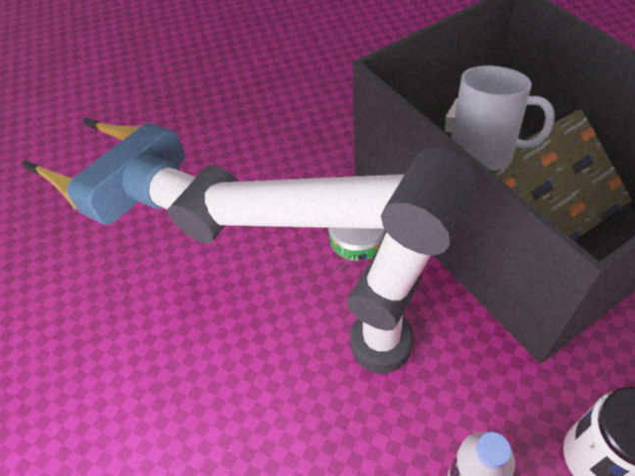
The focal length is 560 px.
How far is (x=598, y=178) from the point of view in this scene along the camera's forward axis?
2.497ft

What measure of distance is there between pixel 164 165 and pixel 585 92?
0.59 meters

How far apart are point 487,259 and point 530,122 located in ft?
1.16

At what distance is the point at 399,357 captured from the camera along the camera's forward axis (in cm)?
67.7

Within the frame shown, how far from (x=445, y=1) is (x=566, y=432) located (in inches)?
35.55

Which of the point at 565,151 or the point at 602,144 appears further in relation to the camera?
the point at 602,144

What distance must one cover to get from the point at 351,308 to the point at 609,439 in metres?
0.28

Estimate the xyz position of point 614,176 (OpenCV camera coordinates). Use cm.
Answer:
(41.8, -8.7, 76.8)

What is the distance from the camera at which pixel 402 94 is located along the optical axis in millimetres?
816

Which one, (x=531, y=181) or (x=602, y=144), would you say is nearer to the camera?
(x=531, y=181)

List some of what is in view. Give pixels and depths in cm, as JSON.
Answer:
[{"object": "jar", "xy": [625, 436], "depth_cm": 52.0}, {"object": "bottle", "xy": [483, 456], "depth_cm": 51.4}, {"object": "mug", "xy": [495, 114], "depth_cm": 64.9}]

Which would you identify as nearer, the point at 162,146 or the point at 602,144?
the point at 162,146

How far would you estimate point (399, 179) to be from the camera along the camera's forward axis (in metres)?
0.46

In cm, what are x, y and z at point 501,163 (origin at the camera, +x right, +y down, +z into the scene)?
(23.3, -9.5, 69.6)

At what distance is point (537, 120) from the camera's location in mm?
899

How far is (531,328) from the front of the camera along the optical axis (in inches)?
26.37

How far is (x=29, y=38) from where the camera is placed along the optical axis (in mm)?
1186

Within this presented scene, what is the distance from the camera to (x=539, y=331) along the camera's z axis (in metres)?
0.66
